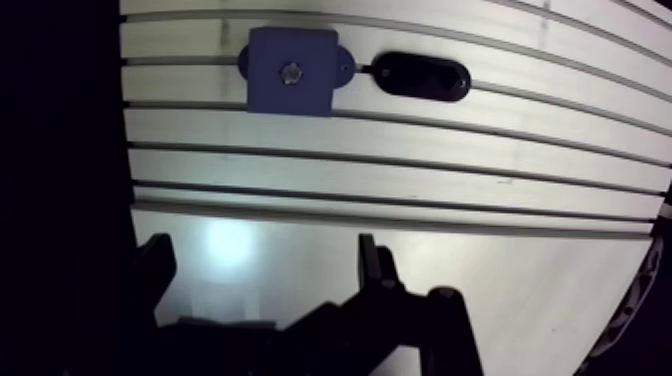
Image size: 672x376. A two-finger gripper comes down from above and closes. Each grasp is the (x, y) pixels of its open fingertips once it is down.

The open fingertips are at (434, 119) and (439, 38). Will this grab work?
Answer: Yes

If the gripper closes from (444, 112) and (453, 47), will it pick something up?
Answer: Yes

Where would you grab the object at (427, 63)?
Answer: [[415, 108], [429, 43]]

